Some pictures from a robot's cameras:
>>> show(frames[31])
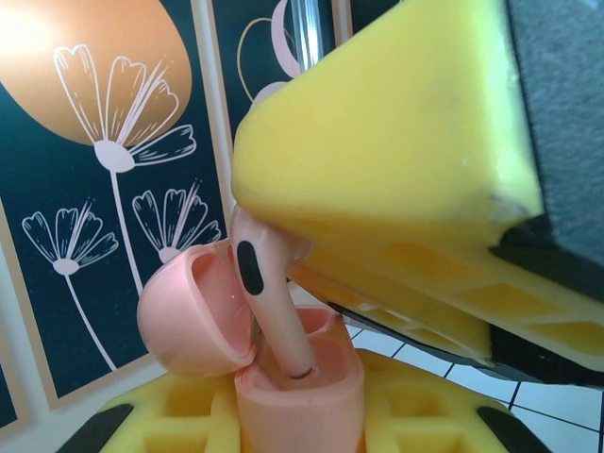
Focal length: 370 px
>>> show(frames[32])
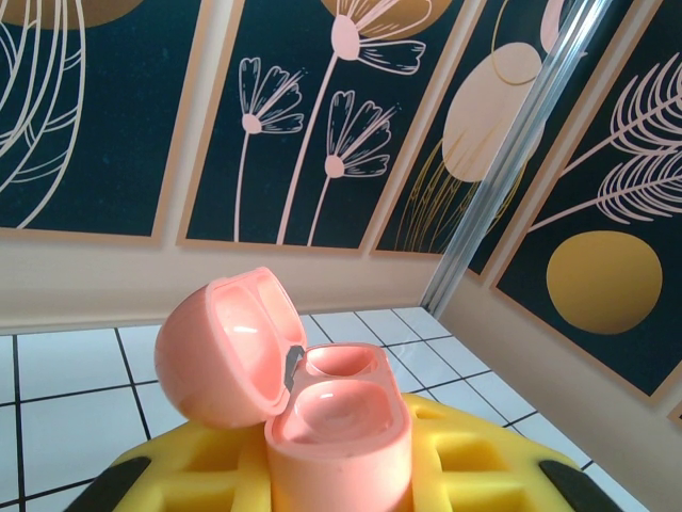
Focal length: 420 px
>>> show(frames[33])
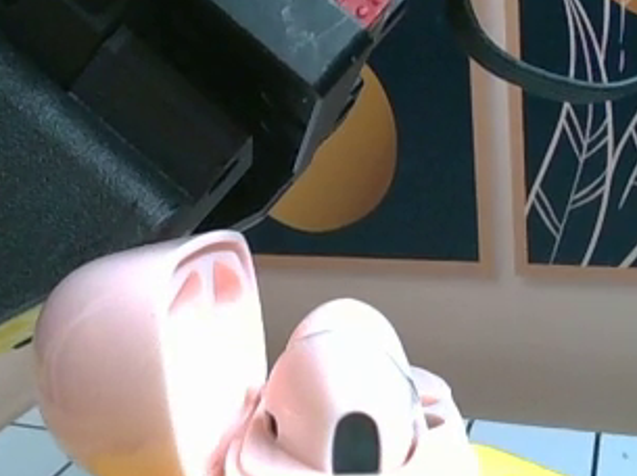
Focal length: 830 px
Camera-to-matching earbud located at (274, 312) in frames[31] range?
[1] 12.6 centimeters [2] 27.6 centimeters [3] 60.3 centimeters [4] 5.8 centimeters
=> 4
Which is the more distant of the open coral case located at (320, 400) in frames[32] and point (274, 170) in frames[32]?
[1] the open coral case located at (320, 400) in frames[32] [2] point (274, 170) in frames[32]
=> 2
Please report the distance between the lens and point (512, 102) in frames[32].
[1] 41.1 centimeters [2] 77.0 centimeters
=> 2
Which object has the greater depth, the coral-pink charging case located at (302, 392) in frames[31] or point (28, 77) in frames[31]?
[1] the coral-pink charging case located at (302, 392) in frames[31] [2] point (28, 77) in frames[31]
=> 2
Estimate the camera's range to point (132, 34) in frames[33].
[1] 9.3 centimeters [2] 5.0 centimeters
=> 1
